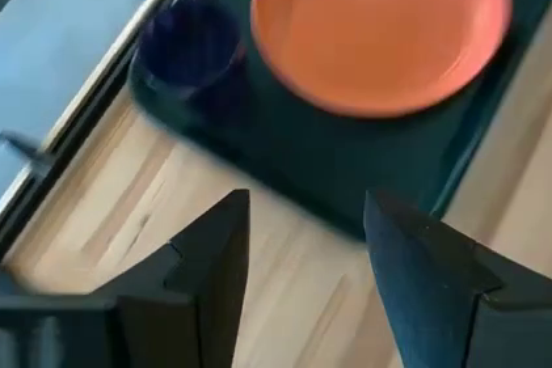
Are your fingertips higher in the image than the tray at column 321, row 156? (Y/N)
N.
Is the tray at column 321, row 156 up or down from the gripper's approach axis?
down
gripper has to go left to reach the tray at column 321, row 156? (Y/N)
N.
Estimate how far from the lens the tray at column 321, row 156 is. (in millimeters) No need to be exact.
420
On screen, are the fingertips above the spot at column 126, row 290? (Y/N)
Y.
